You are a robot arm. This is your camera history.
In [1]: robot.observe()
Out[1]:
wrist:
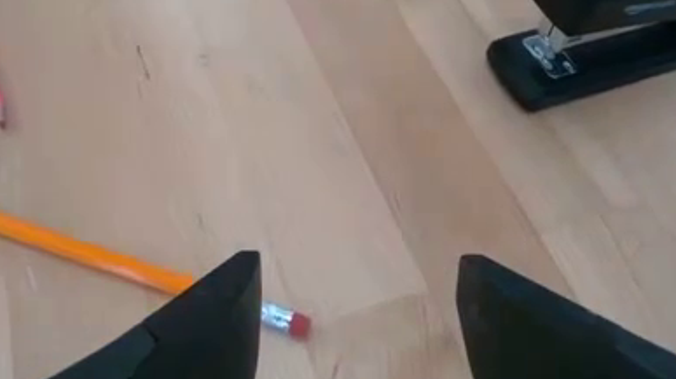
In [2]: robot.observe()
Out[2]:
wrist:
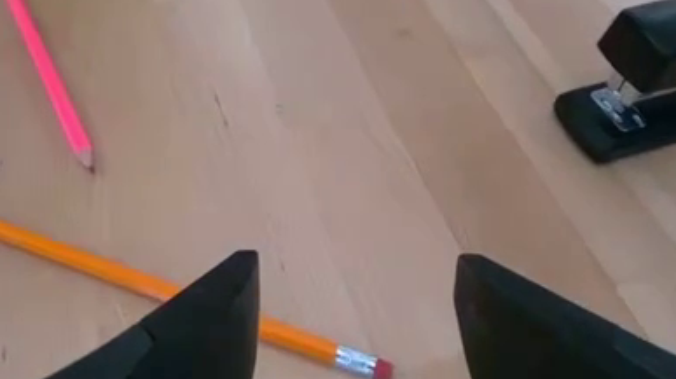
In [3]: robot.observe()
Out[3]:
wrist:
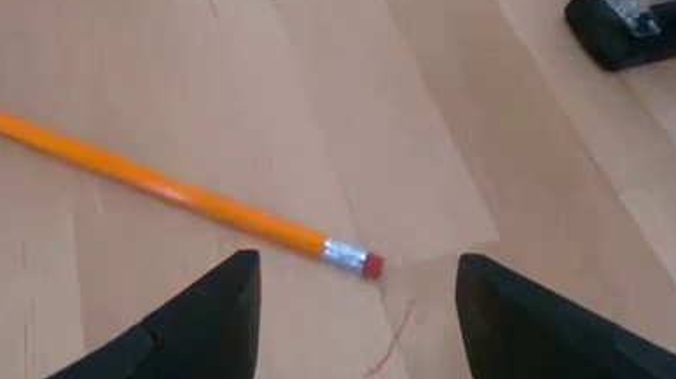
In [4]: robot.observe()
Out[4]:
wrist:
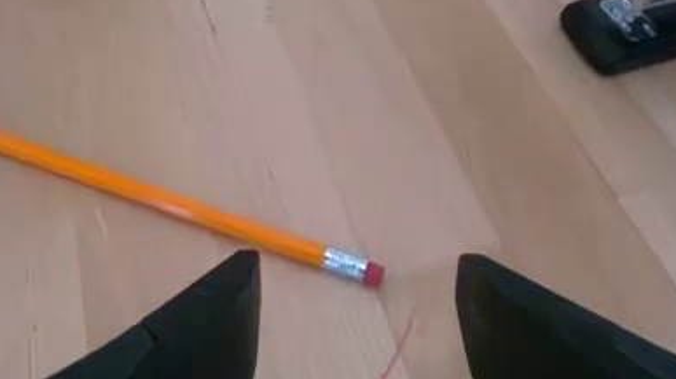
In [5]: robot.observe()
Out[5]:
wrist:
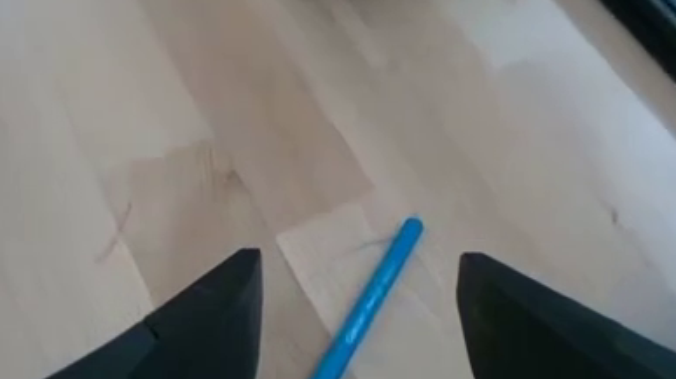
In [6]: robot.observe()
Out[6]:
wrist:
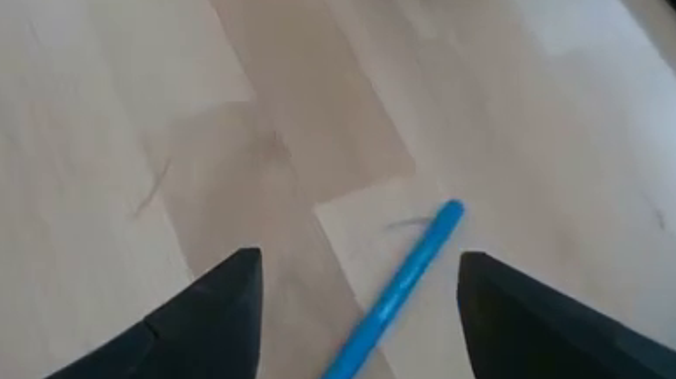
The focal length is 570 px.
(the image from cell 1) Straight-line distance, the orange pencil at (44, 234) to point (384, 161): 12.9 cm.
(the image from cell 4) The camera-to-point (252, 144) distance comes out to 21.1 cm.
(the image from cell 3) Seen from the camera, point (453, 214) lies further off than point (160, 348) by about 12.9 cm.
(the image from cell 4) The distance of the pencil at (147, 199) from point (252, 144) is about 4.4 cm.
